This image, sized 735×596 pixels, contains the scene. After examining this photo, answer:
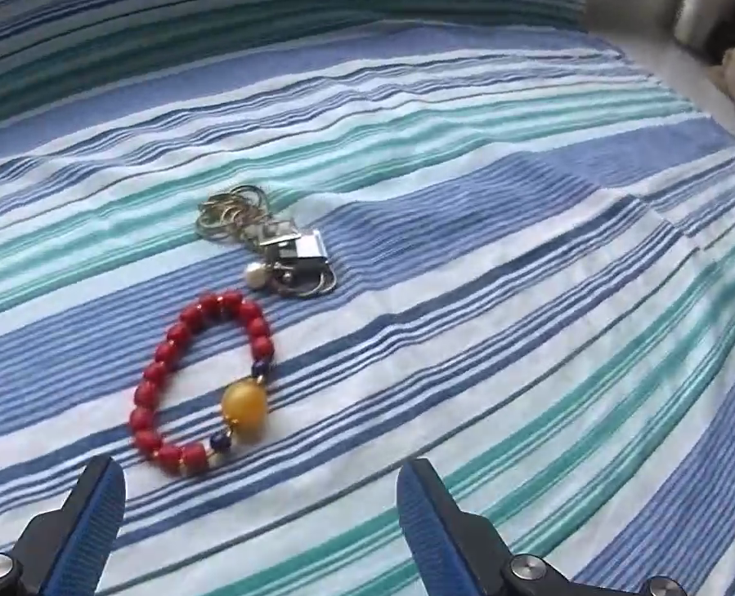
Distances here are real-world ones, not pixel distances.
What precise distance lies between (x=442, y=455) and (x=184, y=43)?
1.190 ft

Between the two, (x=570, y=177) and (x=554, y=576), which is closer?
(x=554, y=576)

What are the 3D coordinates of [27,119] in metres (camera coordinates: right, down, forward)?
(-0.238, -0.138, 0.289)

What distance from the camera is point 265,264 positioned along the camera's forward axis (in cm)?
21.9

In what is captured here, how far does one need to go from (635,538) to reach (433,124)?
27.3 cm

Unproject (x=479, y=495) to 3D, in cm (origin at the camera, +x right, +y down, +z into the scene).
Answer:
(4.5, 7.3, 17.9)

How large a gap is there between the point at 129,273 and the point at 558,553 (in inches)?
8.77

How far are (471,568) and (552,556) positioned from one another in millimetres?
117

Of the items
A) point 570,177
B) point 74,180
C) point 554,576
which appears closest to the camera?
point 554,576

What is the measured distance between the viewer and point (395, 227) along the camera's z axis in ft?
0.836

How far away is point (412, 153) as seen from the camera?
1.006 feet

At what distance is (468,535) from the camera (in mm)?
86

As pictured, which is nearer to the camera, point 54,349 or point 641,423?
point 54,349

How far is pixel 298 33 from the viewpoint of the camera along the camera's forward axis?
40.5 centimetres

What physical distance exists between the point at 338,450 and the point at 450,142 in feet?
0.726

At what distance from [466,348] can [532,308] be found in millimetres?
47

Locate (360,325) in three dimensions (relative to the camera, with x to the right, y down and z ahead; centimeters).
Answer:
(-0.3, 1.2, 21.8)

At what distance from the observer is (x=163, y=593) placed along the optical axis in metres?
0.135

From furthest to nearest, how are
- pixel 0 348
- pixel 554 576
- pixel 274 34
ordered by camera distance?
pixel 274 34 > pixel 0 348 > pixel 554 576

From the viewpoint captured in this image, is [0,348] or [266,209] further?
[266,209]

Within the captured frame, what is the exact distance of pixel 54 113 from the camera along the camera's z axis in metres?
0.295

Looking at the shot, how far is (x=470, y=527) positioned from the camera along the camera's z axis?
8.9 centimetres

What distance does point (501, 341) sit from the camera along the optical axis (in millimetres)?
226
